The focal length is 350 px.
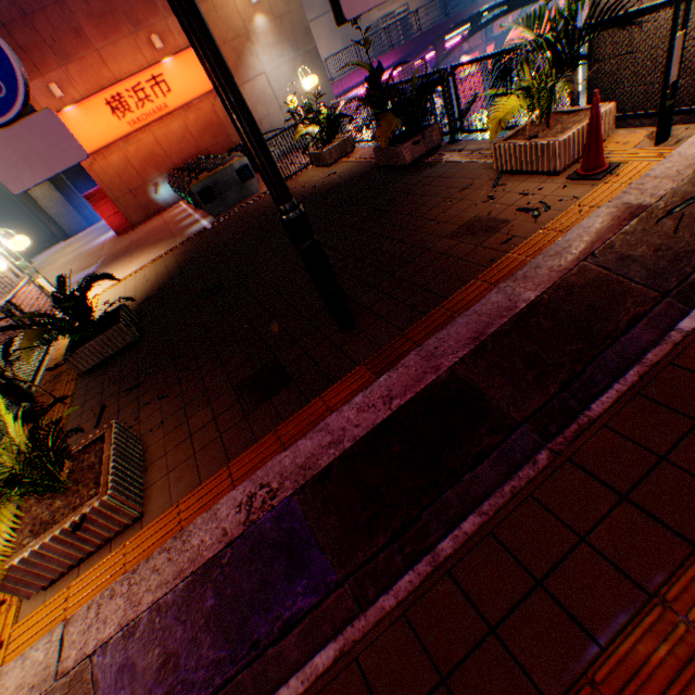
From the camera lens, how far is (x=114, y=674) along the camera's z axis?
2191mm

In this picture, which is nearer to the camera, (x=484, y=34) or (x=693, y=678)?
(x=693, y=678)

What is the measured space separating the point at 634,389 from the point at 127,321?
6.75 meters

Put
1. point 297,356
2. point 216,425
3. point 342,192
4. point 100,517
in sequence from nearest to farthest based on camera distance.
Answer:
1. point 100,517
2. point 216,425
3. point 297,356
4. point 342,192

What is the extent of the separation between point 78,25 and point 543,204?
1857 cm

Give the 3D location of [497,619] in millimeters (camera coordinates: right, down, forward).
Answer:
(786, 1421, 1815)

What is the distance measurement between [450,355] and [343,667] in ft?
7.11

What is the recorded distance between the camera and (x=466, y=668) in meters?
1.73

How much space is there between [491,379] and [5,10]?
20.2 m

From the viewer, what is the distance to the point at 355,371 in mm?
3316

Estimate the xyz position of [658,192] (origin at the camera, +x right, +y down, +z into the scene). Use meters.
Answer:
(3.04, -1.51, 3.40)

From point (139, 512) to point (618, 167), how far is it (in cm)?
620

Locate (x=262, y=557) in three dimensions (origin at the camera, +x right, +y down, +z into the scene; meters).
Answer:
(-0.58, 1.43, 2.37)

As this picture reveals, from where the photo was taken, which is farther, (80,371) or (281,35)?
(281,35)

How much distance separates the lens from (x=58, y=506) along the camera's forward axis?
116 inches

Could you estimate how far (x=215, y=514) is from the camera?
2.70 metres

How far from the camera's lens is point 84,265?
14562 mm

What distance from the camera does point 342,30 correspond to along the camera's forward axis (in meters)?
38.8

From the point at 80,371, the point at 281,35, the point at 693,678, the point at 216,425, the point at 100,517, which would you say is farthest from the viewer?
the point at 281,35

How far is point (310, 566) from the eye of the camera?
2.27m

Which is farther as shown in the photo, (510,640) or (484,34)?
(484,34)

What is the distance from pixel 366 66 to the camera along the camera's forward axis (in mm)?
6598

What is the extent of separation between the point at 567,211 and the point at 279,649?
4706mm
